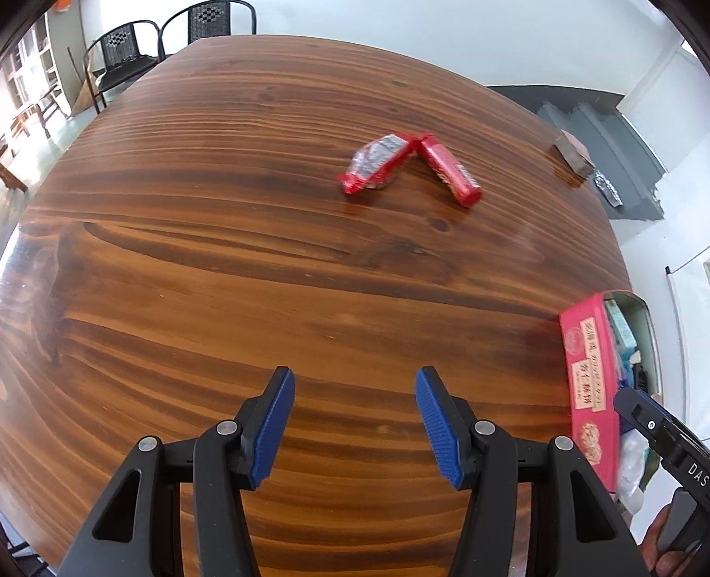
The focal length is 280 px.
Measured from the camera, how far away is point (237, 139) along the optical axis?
25.2 cm

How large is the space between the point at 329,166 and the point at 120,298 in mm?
222

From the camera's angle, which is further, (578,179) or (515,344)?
(578,179)

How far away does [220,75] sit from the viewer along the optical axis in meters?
0.314

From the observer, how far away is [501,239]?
266 mm

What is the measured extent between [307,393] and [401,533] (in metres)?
0.125

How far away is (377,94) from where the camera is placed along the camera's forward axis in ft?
1.130

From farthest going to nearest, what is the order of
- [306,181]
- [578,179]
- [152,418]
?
[578,179], [306,181], [152,418]

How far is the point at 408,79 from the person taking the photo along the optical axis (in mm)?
397

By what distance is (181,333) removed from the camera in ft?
0.549

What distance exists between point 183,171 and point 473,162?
1.106 ft

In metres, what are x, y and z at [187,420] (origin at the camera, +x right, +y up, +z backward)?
(-0.109, -0.085, -0.145)

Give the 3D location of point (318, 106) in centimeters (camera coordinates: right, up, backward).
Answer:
(-4.6, 22.9, -30.0)

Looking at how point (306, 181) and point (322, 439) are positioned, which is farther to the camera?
point (306, 181)

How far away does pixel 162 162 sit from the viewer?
0.223 meters

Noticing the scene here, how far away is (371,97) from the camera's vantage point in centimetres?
33.5

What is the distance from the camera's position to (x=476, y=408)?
18.8 centimetres

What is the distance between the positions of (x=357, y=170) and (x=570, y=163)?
1.700 feet

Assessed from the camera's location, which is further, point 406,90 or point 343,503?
point 406,90

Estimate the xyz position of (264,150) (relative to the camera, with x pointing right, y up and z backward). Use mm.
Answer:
(-91, 141, -251)

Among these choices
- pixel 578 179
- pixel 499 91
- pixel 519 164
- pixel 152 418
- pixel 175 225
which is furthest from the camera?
pixel 499 91

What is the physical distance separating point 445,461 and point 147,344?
0.196 metres

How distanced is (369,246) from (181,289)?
0.150 metres
